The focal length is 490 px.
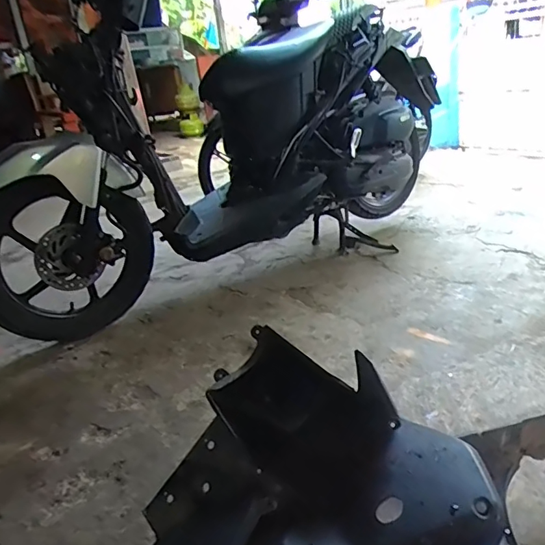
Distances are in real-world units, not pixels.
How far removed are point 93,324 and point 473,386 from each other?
3.547ft

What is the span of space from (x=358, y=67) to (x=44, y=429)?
1.472m

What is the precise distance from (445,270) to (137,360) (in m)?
1.043

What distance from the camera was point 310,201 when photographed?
1.684m

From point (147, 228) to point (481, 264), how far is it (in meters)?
1.134

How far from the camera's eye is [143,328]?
1467mm

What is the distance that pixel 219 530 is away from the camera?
19.82 inches

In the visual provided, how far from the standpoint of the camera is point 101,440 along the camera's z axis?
1048mm

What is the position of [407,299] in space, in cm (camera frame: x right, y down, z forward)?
(42.7, 8.5, 152.9)

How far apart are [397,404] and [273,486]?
572mm

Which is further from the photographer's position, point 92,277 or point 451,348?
point 92,277

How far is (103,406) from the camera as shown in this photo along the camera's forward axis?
115.5 centimetres

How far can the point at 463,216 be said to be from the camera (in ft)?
7.385

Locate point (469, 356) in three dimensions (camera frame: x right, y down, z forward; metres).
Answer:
(0.488, 0.208, 1.190)

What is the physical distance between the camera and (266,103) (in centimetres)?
162.3

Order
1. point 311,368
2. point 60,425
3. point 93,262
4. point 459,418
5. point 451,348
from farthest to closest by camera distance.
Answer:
point 93,262, point 451,348, point 60,425, point 459,418, point 311,368

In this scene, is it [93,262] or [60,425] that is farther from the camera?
[93,262]

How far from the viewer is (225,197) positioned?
1837 millimetres

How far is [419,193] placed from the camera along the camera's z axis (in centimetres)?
266.3

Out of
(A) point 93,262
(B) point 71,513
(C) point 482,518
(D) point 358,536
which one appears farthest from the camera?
(A) point 93,262

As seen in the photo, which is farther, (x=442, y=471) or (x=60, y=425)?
(x=60, y=425)

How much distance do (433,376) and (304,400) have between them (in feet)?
1.859

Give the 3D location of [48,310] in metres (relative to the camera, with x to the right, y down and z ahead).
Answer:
(-0.624, 0.104, 1.422)
